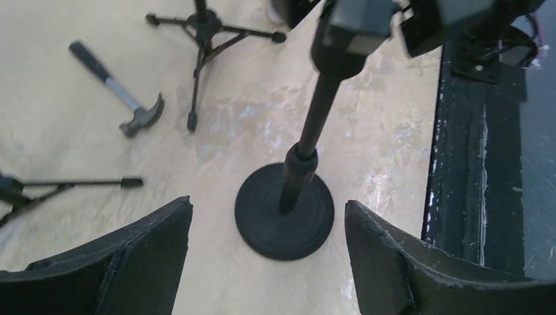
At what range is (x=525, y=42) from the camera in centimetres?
47.2

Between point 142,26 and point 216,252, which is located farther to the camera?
point 142,26

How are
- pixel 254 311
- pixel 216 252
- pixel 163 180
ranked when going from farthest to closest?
pixel 163 180, pixel 216 252, pixel 254 311

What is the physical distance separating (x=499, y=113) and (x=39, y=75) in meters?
0.616

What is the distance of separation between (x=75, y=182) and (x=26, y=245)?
77 mm

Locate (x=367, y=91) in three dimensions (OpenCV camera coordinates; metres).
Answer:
(0.124, -0.091, 0.433)

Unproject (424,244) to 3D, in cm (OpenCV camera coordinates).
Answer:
(4.4, 2.6, 9.3)

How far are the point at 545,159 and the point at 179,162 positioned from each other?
466 mm

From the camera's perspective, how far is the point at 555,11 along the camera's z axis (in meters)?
0.529

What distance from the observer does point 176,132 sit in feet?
1.261

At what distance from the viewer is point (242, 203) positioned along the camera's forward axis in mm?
346

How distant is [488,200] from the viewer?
0.368 meters

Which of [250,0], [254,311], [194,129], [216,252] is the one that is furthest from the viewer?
[250,0]

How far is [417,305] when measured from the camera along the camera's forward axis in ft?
0.230

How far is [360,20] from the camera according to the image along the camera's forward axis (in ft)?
0.233

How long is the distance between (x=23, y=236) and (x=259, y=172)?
248mm

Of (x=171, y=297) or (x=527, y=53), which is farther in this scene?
(x=527, y=53)

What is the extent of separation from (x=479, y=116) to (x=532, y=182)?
106 millimetres

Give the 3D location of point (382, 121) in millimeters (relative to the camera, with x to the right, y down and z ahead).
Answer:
(138, -48, 414)

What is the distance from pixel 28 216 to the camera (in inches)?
13.02

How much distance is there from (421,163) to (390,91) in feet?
0.369

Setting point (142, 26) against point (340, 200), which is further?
point (142, 26)

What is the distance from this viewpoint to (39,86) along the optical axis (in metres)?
0.398
